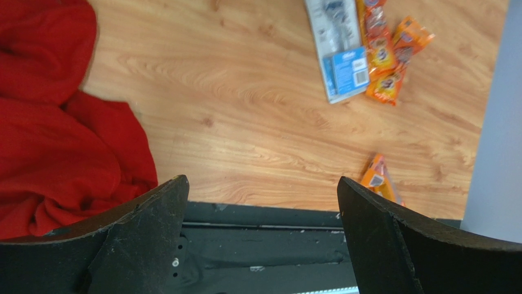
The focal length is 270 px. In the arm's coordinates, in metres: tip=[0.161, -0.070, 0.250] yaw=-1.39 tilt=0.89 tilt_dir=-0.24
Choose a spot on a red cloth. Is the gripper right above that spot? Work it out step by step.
Red cloth: pixel (76, 162)
Where the gripper would land: (184, 149)
Gap right in the picture: about -0.116 m
Gap up in the picture: about -0.006 m
Picture right, in the arm's axes = (cos(yaw), sin(yaw)) = (cos(-1.39), sin(-1.39)) = (0.180, -0.984)
Picture up, in the arm's axes = (-sin(yaw), cos(yaw)) = (0.984, 0.180)
Move = gap right * picture right + gap up * picture up = -0.116 * (0.180, -0.984) + (-0.006) * (0.984, 0.180) = (-0.027, 0.113) m
Goal = tip + move = (0.161, -0.070) + (-0.027, 0.113) = (0.134, 0.043) m
Distance to move = sqrt((-0.027)^2 + 0.113^2) = 0.116 m
Lined up (within 0.02 m)? 0.116 >= 0.02, so no
